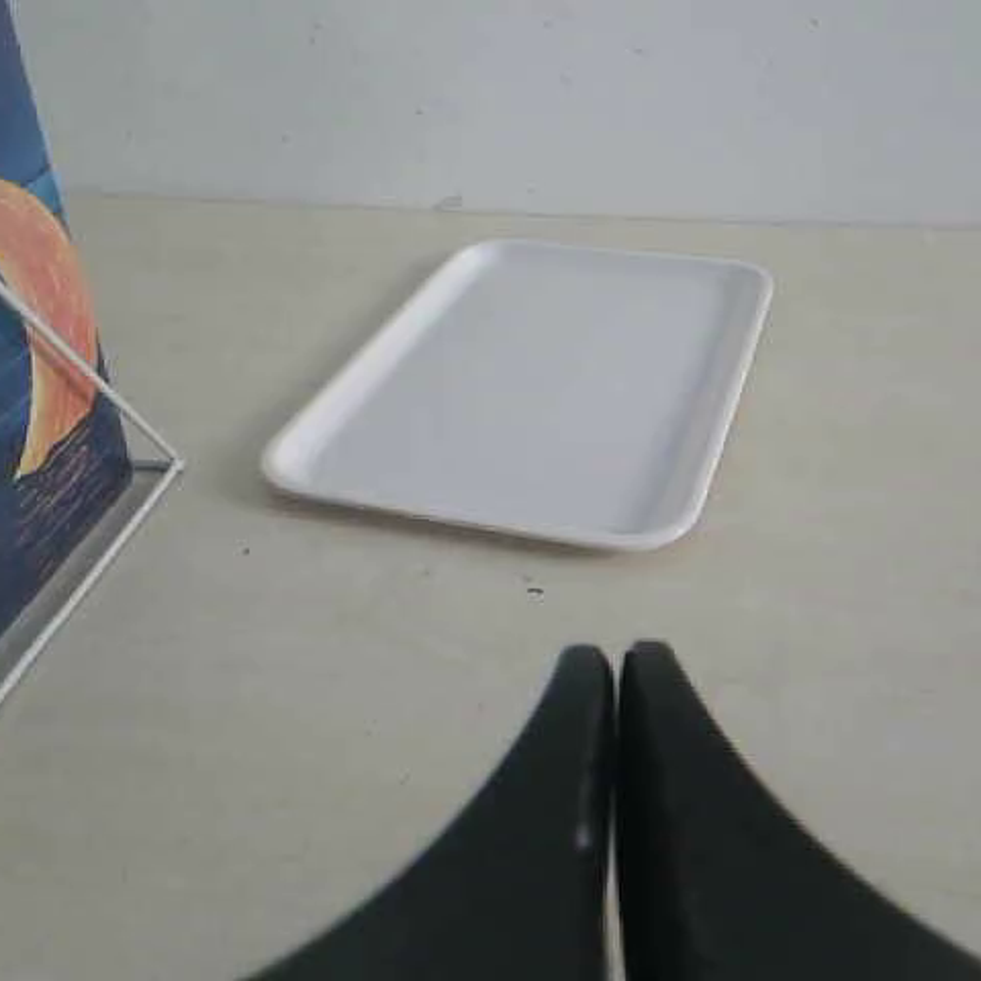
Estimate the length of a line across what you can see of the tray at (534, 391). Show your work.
True span ≈ 19.6 cm
Edge pixels: (354, 352), (734, 418)
Span in the image = √((734 − 354)² + (418 − 352)²) = 386 px
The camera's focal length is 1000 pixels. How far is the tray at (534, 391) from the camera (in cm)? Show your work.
Distance = focal length × true span / span in the image = 1000 × 19.6 / 386 = 50.8 cm
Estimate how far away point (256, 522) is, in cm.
42.4
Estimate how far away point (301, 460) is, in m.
0.45
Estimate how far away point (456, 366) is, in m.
0.52
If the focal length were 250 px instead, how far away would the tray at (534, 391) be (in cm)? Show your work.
Distance = focal length × true span / span in the image = 250 × 19.6 / 386 = 12.7 cm
